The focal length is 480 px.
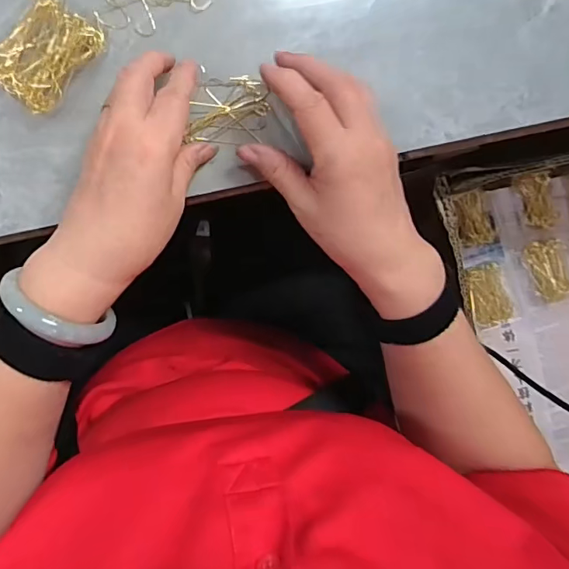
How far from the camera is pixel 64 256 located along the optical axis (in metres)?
0.246

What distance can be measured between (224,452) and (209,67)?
242mm

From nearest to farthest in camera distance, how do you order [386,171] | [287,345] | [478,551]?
[478,551] < [386,171] < [287,345]

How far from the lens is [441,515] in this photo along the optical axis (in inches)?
10.28

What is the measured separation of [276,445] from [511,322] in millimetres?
450

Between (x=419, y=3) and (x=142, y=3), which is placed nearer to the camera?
(x=142, y=3)

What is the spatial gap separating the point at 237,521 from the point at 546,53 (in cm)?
37.2

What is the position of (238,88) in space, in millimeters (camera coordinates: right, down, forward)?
(-32, -136, 315)

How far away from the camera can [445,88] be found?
34.2 centimetres

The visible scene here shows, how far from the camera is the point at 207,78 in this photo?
0.312 meters

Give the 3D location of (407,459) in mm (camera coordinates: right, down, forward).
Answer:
(64, 92, 284)

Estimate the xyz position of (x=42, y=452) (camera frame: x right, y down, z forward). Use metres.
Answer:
(-0.146, 0.099, 0.289)

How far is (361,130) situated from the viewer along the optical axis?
10.99 inches

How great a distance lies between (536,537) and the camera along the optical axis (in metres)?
0.263

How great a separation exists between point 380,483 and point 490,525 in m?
0.053

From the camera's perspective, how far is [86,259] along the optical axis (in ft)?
0.807

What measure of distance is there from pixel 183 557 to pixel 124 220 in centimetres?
15.9

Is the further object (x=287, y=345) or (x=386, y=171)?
(x=287, y=345)

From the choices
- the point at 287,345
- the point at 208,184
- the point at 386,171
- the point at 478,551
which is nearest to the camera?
the point at 478,551

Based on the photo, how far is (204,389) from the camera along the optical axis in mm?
375

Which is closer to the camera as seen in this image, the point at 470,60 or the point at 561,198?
the point at 470,60

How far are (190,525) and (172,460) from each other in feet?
0.108

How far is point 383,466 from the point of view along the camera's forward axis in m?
0.275
